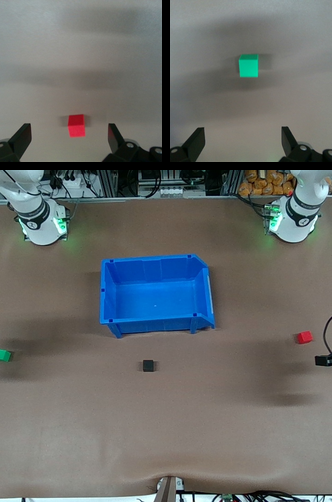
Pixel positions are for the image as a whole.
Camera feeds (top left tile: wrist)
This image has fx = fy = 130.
Query: The cube near (x=76, y=125) less wide than 0.7 inches?
a) No b) Yes
Result: a) No
Query: Depth reading at the cube near (x=76, y=125)?
a) 17 inches b) 11 inches
Result: b) 11 inches
